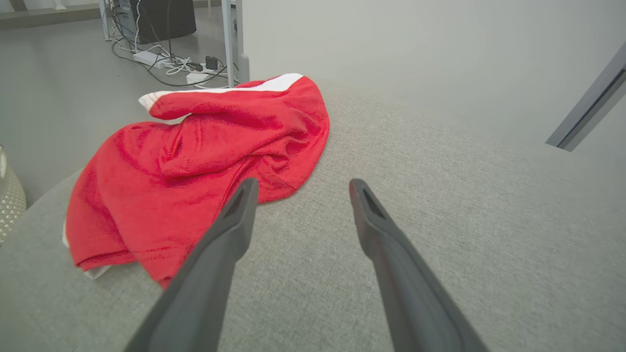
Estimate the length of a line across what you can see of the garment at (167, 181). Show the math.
Actual span ~ 27.4 cm
Endpoints: (71, 253), (308, 78)
Apparent span = sqrt((308 - 71)**2 + (253 - 78)**2) = 295 px
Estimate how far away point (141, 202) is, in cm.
17.3
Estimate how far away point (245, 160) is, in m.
0.194
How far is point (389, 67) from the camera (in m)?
0.683
